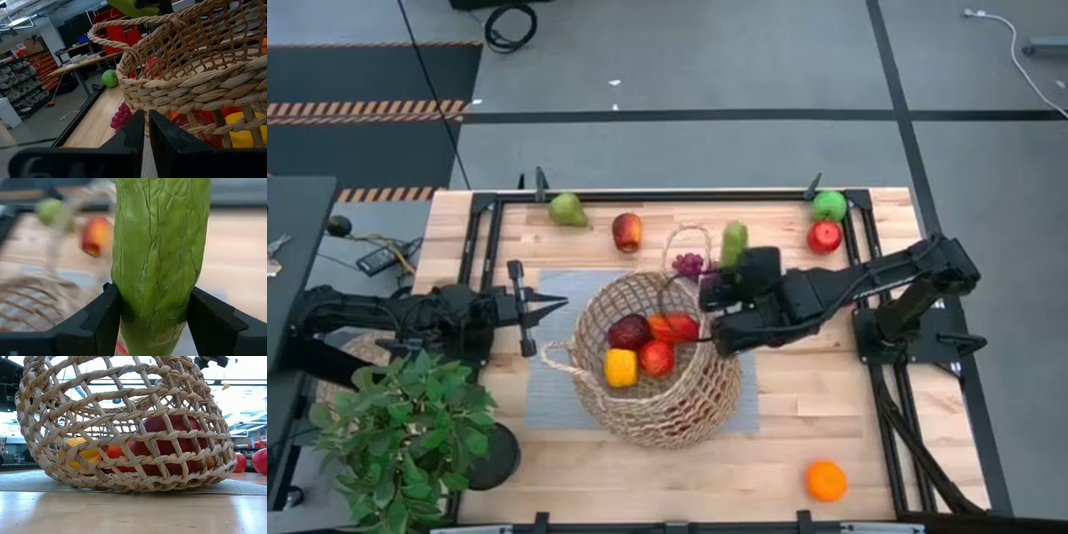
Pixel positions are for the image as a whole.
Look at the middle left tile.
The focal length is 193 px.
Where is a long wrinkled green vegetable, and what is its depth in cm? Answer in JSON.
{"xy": [159, 227], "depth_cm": 7.5}
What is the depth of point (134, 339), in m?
0.098
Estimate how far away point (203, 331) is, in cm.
8.2
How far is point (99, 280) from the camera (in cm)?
41.9
